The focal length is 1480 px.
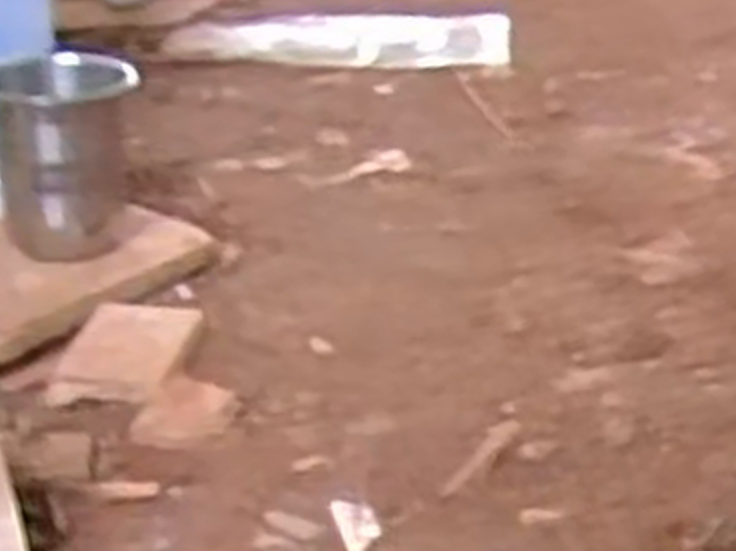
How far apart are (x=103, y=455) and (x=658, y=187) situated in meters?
0.356

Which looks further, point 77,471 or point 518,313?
point 518,313

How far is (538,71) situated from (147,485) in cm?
46.8

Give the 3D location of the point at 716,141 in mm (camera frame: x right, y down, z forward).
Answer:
(218, -83, 905)

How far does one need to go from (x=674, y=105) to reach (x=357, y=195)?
235 mm

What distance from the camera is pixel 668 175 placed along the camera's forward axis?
87.1cm

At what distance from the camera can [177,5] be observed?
117.6 cm

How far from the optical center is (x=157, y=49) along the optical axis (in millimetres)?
1103

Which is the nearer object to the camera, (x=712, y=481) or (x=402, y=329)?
(x=712, y=481)

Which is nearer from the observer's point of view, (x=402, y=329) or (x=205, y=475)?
(x=205, y=475)

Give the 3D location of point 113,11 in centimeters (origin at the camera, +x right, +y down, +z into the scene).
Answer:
(-19.5, -20.7, 118.6)

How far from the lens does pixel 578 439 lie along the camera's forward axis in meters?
0.663

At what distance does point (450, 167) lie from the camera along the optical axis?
0.903m

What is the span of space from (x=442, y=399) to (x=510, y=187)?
217 mm

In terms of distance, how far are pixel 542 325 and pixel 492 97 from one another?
0.284 metres

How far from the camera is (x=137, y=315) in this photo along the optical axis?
2.490 feet

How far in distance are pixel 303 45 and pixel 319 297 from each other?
35.1 centimetres

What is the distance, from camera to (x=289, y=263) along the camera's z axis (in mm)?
811

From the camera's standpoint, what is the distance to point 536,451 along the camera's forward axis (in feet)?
2.158

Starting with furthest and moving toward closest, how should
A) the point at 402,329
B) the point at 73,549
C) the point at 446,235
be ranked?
the point at 446,235 > the point at 402,329 > the point at 73,549

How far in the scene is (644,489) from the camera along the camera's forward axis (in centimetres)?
63.0

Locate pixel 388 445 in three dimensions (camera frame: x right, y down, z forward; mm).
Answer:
(10, 75, 674)

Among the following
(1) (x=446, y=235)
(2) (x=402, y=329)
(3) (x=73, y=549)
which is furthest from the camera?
(1) (x=446, y=235)
